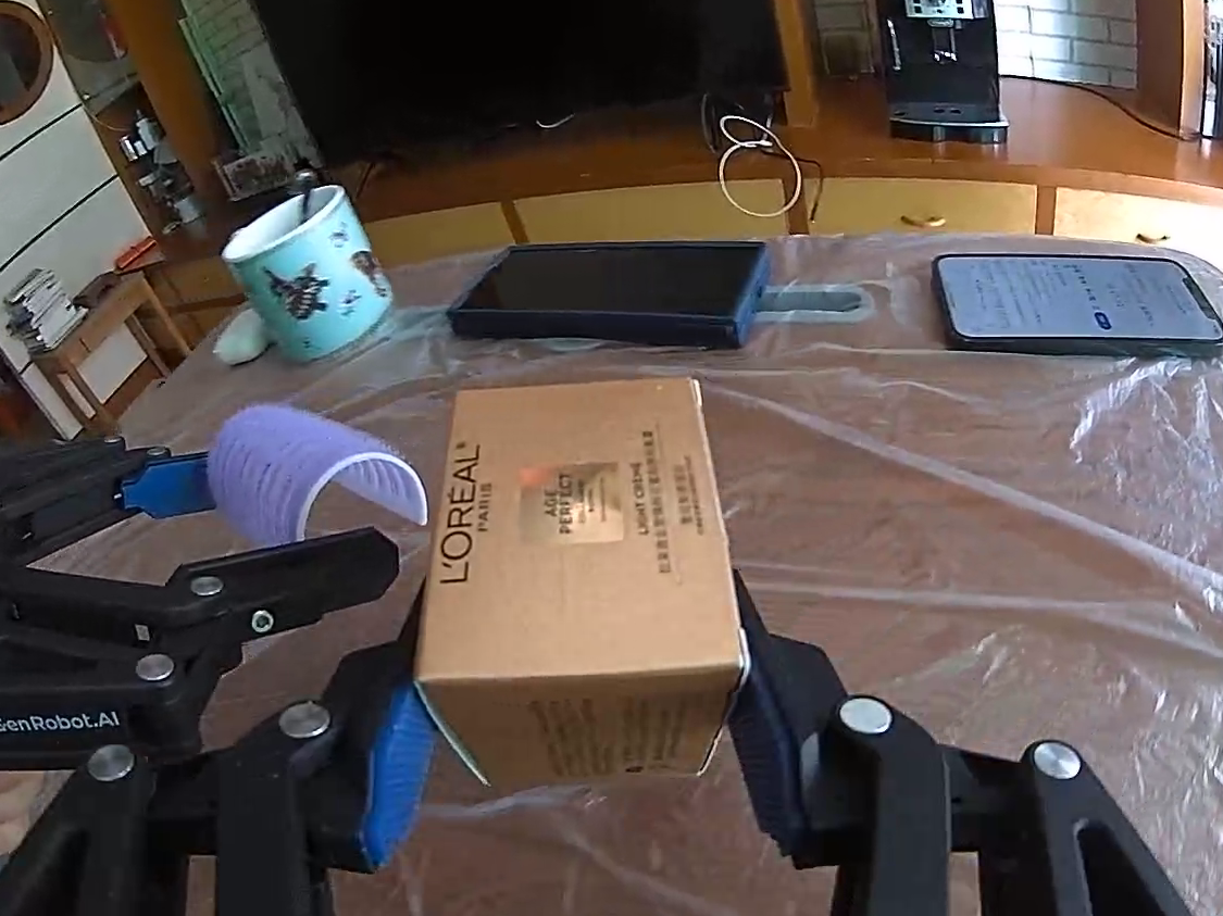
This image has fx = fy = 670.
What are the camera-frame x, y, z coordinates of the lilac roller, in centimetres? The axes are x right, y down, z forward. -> (-7.7, 0.6, 15.7)
